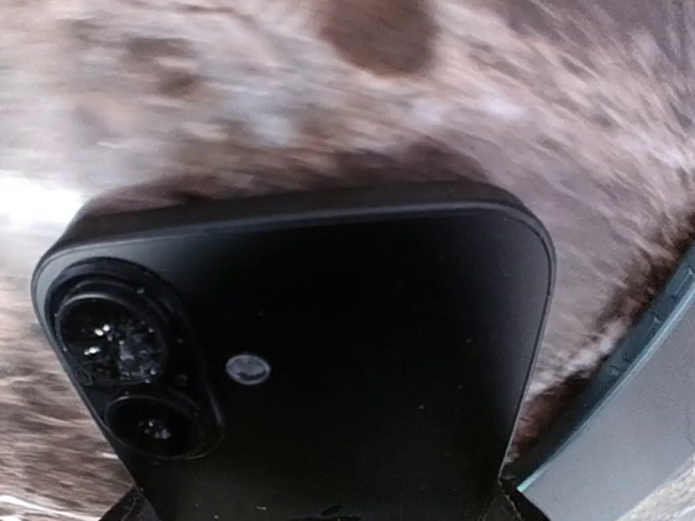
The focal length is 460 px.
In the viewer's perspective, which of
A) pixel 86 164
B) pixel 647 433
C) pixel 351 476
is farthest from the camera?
pixel 647 433

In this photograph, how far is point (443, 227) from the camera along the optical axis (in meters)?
0.054

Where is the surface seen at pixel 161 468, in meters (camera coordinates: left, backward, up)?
(0.034, -0.073, -0.038)

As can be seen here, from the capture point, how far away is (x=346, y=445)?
0.236ft

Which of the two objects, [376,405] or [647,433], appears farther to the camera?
[647,433]

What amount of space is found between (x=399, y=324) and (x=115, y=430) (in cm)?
4.8

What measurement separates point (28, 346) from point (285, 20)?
0.066m

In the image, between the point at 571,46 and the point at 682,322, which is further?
the point at 682,322

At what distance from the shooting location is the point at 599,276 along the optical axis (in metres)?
0.076

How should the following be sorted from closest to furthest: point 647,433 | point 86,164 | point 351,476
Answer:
point 86,164, point 351,476, point 647,433

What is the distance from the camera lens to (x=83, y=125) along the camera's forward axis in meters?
0.050

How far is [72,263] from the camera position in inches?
2.01

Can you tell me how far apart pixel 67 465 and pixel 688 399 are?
0.530 ft

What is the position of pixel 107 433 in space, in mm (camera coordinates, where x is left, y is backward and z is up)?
(40, -66, -29)

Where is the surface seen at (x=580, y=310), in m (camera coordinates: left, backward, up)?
(-0.045, -0.080, -0.009)

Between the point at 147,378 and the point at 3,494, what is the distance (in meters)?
0.082

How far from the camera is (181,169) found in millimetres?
55

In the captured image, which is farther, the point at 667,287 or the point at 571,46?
the point at 667,287

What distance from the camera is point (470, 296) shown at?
59 mm

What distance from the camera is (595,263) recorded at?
0.074 metres

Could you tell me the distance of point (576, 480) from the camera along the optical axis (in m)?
0.111
